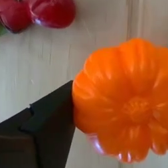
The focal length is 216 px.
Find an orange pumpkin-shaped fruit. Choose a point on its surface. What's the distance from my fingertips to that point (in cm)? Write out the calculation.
Where the fingertips would meet: at (129, 90), depth ≈ 11.0 cm
Orange pumpkin-shaped fruit: at (133, 97), depth ≈ 8.6 cm
Forward = object depth - fingertip depth = 8.6 - 11.0 = -2.4 cm
Right of the fingertips ≈ -0.1 cm
Down from the fingertips ≈ -0.1 cm
Distance = sqrt(forward^2 + right^2 + down^2) = sqrt((-2.4)^2 + (-0.1)^2 + (-0.1)^2) = 2.4 cm
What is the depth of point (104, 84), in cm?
8.3
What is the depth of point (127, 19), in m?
0.12
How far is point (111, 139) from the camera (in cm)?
8.6
